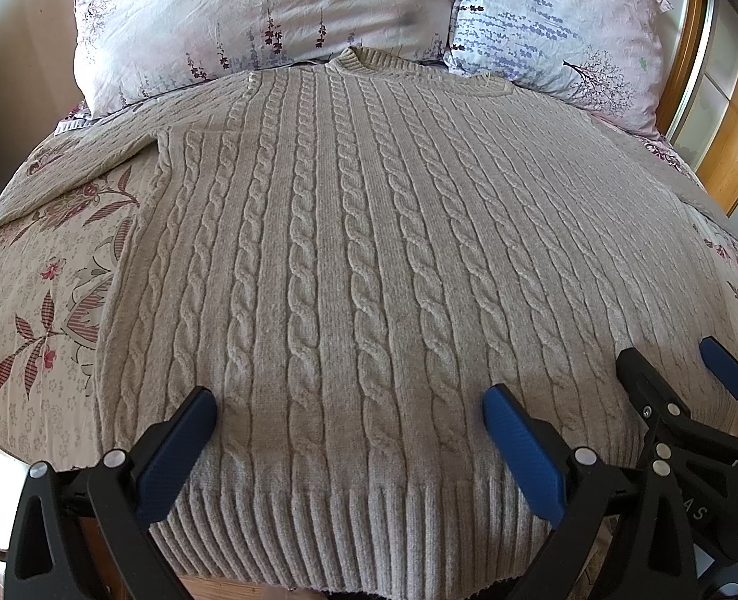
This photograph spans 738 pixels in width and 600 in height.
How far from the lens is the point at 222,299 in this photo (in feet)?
0.423

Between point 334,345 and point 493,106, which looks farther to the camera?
point 493,106

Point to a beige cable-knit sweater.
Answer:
[341,254]

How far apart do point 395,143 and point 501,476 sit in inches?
8.10

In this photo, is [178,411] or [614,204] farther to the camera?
[614,204]

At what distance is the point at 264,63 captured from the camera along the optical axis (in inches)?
11.98

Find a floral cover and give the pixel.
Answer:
(40, 296)

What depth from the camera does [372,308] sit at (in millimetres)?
129

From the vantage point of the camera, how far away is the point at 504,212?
16.9 cm

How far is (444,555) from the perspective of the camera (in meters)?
0.080

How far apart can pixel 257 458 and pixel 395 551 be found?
0.057 m

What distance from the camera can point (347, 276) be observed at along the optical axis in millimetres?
138

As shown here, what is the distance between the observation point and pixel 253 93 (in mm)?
251

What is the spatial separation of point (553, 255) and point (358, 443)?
0.138 metres

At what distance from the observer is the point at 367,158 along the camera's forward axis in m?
0.189

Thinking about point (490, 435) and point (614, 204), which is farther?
point (614, 204)

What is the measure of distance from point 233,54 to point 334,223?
31.5 cm

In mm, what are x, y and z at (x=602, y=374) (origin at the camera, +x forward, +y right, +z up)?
(117, 109, -34)

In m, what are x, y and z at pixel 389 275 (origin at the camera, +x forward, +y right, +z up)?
(0.139, 0.009, 0.011)
